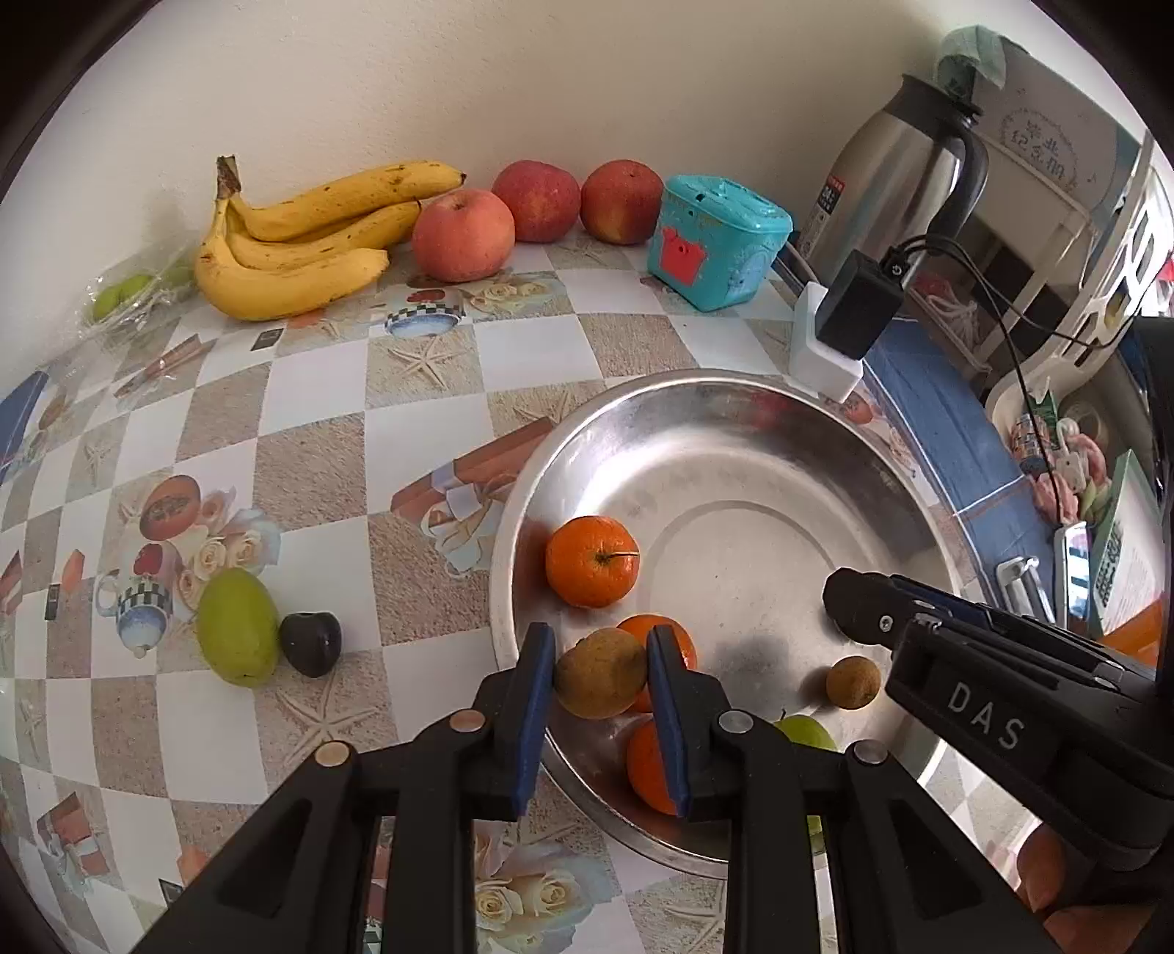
1. Is the orange at [593, 558] too wide to fit between the fingers when they open to 78 millimetres? Format: JSON
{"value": false}
2. Where is the green fruit at [238, 614] relative to the steel bowl at [743, 492] in the image, left or right? Format: JSON
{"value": "left"}
3. From the camera's view, does the orange at [593, 558] sit to the right or to the left of the green fruit at [238, 614]? Format: JSON
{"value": "right"}
